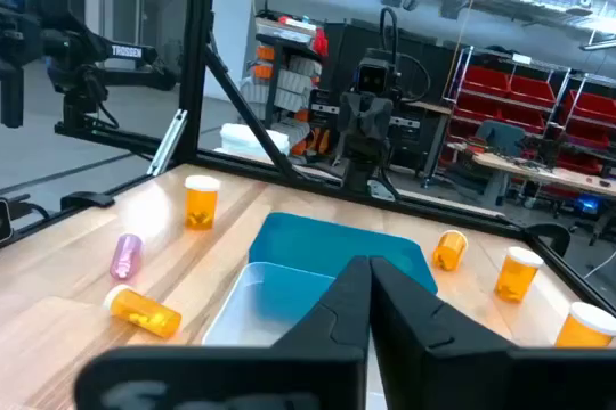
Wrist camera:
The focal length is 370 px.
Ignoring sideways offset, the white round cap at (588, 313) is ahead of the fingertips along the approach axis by 21.6cm.
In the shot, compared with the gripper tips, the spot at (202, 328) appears lower.
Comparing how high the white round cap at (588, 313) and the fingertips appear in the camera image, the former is lower.
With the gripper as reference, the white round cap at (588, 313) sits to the right.
